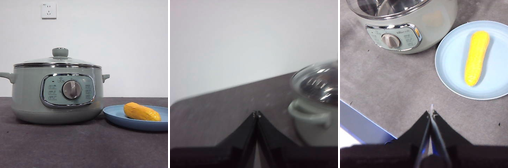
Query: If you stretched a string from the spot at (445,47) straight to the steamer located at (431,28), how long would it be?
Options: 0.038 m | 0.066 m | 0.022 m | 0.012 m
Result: 0.066 m
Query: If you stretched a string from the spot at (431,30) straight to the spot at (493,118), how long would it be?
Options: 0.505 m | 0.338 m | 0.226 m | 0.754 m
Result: 0.226 m
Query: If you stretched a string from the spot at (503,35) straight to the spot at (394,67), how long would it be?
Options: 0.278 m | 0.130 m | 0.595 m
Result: 0.278 m
